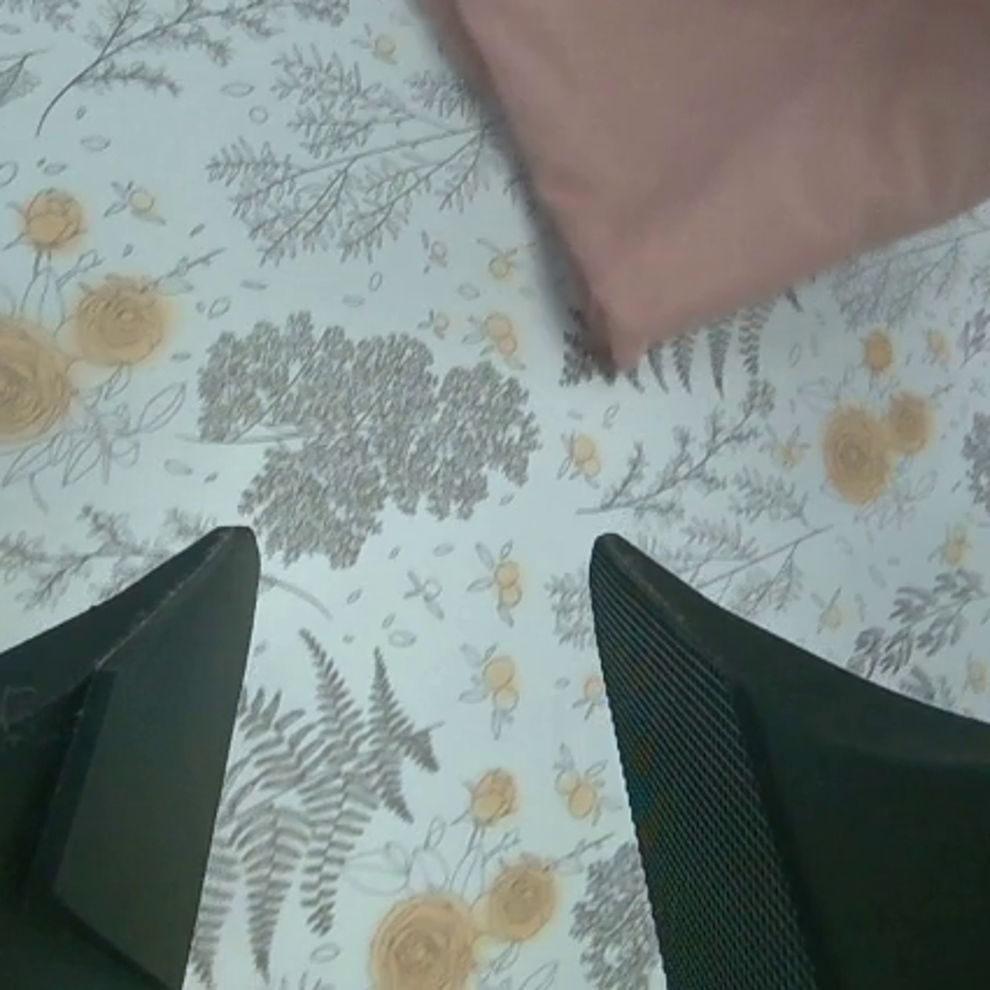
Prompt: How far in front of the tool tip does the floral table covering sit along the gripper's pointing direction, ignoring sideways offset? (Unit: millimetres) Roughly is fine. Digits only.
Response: 164

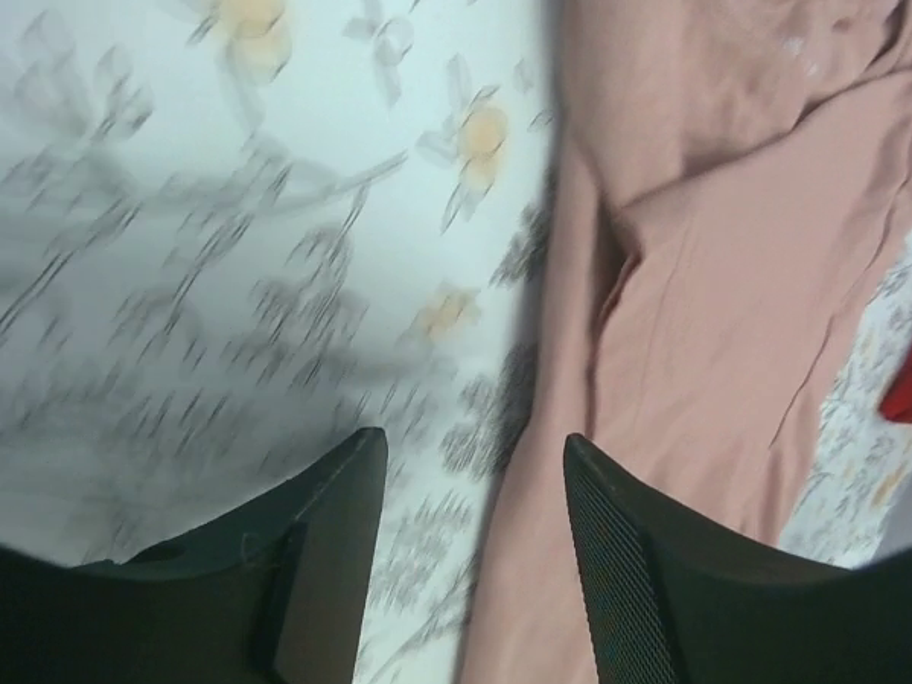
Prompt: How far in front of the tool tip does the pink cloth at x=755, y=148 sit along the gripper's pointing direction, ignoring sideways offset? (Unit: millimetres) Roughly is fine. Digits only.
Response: 106

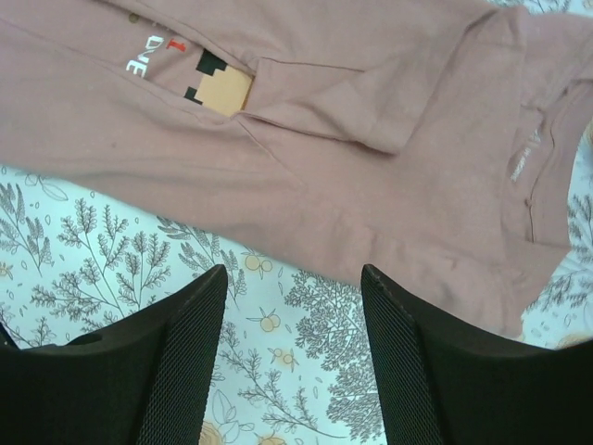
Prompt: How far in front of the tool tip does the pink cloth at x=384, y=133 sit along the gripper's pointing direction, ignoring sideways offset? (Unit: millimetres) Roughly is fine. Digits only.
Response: 142

